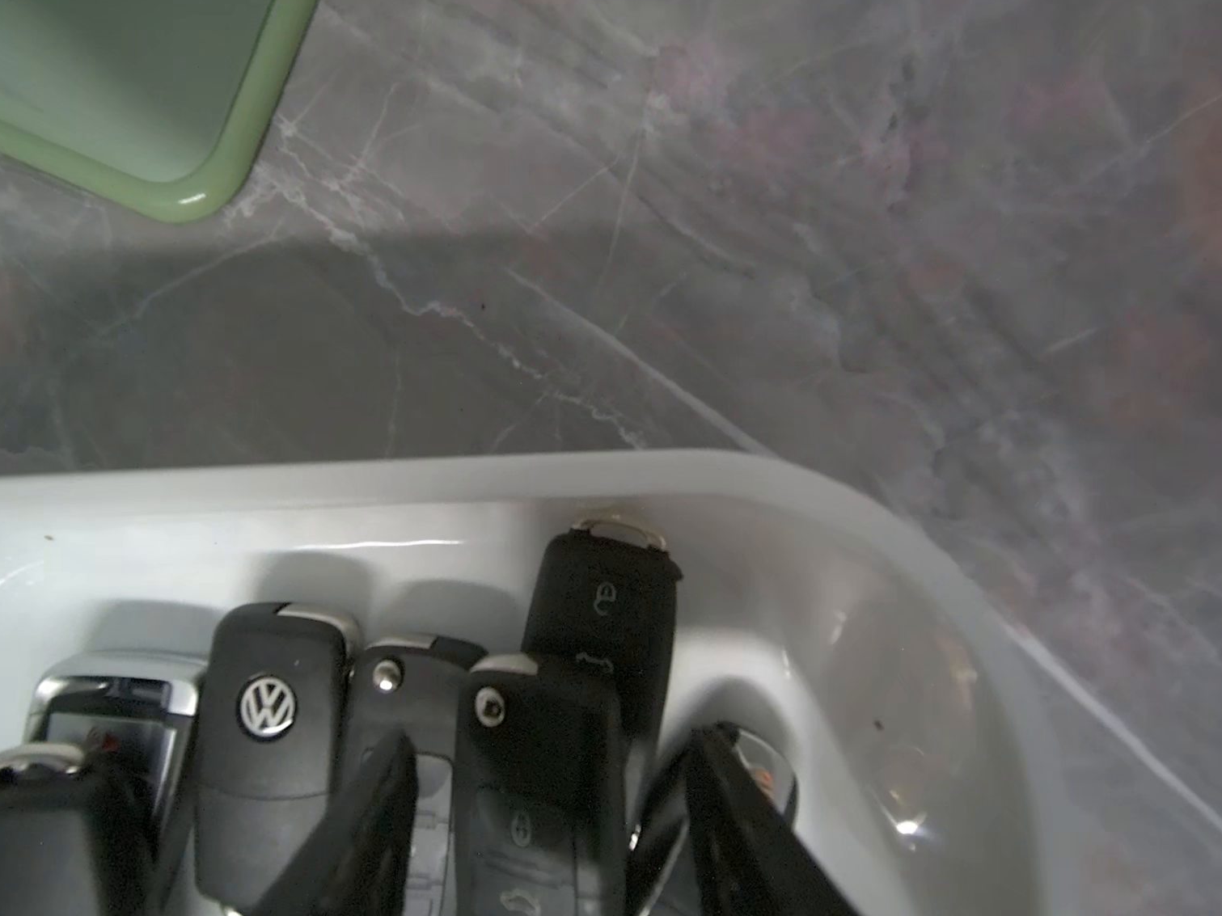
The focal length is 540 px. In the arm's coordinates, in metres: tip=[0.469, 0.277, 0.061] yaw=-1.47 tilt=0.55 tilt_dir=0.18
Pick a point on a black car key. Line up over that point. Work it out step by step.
Black car key: at (539, 734)
Spot straight below the gripper: (538, 729)
Offset right in the picture ≈ 0.000 m
Offset up in the picture ≈ -0.001 m
Picture right, in the arm's axes = (cos(yaw), sin(yaw)) = (cos(-1.47), sin(-1.47)) = (0.101, -0.995)
Picture up, in the arm's axes = (-sin(yaw), cos(yaw)) = (0.995, 0.101)
Move = offset right × picture right + offset up × picture up = 0.000 × (0.101, -0.995) + (-0.001) × (0.995, 0.101) = (-0.001, 0.000) m
New position = tip + move = (0.469, 0.277) + (-0.001, 0.000) = (0.468, 0.277) m
Distance to move = √((-0.001)² + 0.000²) = 0.001 m
Already lined up (within 0.02 m)? 0.001 < 0.02, so yes
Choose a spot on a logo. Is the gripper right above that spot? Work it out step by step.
Logo: at (269, 697)
Spot straight below the gripper: (538, 729)
Offset right in the picture ≈ -0.061 m
Offset up in the picture ≈ 0.000 m
Picture right, in the arm's axes = (cos(yaw), sin(yaw)) = (cos(-1.47), sin(-1.47)) = (0.101, -0.995)
Picture up, in the arm's axes = (-sin(yaw), cos(yaw)) = (0.995, 0.101)
Move = offset right × picture right + offset up × picture up = -0.061 × (0.101, -0.995) + 0.000 × (0.995, 0.101) = (-0.006, 0.061) m
New position = tip + move = (0.469, 0.277) + (-0.006, 0.061) = (0.463, 0.338) m
Distance to move = √((-0.006)² + 0.061²) = 0.061 m
Lined up (within 0.02 m)? 0.061 ≥ 0.02, so no
